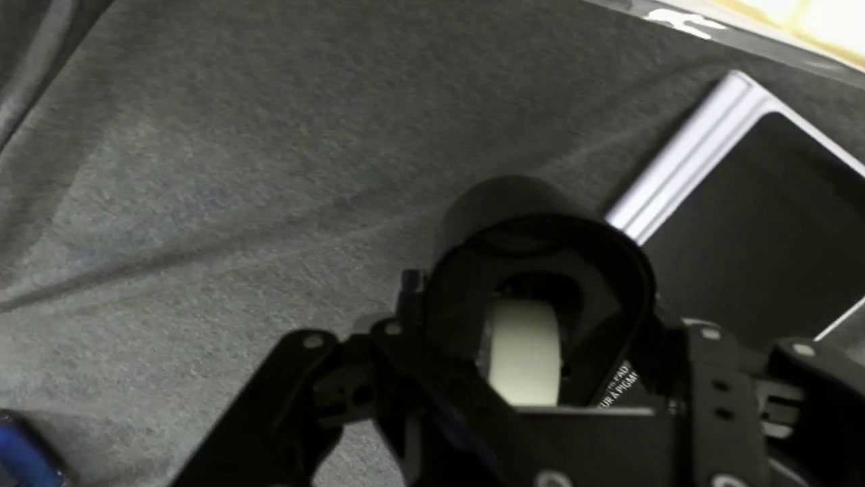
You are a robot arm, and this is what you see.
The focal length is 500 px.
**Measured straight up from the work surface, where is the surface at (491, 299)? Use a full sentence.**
Relative to the work surface, the height of the surface at (491, 299) is 11.9cm.

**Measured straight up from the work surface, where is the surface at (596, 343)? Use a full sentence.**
Measured up from the work surface, the surface at (596, 343) is at 12.3cm.

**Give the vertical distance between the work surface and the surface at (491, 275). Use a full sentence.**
Measured up from the work surface, the surface at (491, 275) is at 12.3cm.

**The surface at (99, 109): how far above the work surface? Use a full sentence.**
Relative to the work surface, the height of the surface at (99, 109) is 0.0cm.

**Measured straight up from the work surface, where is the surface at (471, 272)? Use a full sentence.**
The surface at (471, 272) is 12.5cm above the work surface.

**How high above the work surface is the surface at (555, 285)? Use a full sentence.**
Measured up from the work surface, the surface at (555, 285) is at 11.7cm.

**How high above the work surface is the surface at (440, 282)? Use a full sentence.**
The surface at (440, 282) is 12.8cm above the work surface.

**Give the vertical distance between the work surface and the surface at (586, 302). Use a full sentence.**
The surface at (586, 302) is 12.3cm above the work surface.

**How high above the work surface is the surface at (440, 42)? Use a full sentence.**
Measured up from the work surface, the surface at (440, 42) is at 0.0cm.

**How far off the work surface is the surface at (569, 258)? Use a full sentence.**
Measured up from the work surface, the surface at (569, 258) is at 12.3cm.

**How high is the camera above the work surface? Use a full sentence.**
The lens's height over the work surface is 25.9cm.

